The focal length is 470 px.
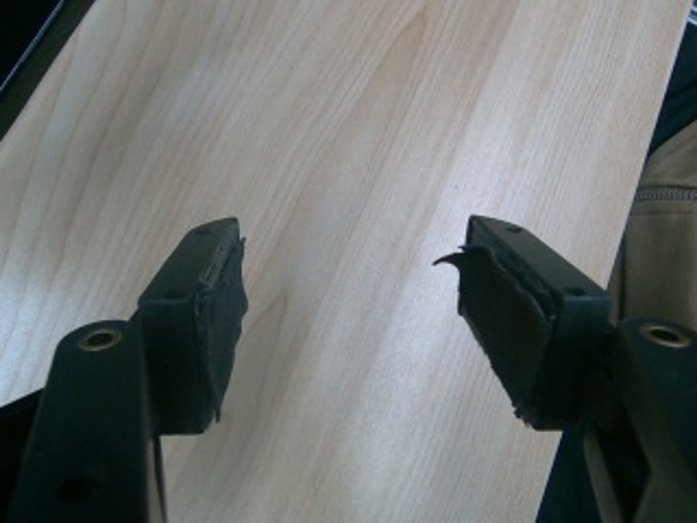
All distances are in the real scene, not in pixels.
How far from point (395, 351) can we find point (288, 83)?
119mm

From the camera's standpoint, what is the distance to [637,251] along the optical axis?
0.258 metres

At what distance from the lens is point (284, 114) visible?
196 mm

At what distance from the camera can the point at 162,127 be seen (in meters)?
0.186

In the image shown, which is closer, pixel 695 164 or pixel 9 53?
pixel 9 53

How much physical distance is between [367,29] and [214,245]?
155 millimetres

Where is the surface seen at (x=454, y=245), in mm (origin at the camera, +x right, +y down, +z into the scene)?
(44, -7, 201)

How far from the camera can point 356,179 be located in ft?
0.647

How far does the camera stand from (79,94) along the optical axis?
0.182 m

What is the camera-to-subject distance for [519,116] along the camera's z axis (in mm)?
218

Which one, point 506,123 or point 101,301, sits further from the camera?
point 506,123

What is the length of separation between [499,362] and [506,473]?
0.401 ft

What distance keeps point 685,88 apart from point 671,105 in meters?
0.021

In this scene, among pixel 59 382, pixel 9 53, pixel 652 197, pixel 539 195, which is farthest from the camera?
pixel 652 197

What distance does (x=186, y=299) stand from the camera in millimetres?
76

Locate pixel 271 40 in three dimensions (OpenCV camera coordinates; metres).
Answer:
(-0.033, -0.095, 0.200)

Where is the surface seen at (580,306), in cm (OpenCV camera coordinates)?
(3.5, 0.7, 7.4)

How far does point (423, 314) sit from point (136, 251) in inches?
4.55

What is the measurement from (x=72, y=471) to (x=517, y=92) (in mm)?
224

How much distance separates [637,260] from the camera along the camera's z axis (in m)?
0.257

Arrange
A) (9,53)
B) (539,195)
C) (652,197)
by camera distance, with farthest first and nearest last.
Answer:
(652,197) → (539,195) → (9,53)

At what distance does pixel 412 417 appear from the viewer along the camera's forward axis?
0.186 meters
